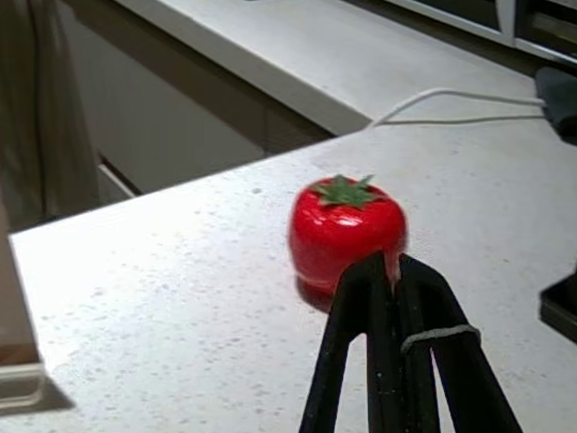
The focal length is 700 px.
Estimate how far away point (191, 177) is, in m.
1.071
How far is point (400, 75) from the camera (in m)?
0.749
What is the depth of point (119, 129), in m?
1.225
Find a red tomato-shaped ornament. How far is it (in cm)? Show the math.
Pixel: (346, 227)
Opposite edges: (288, 244), (405, 220)
Apparent span = √((405 - 288)² + (244 - 220)²) = 119 px
Physical span ≈ 7.3 cm
Depth = focal length × physical span / apparent span = 700 × 7.3 / 119 = 42.9 cm
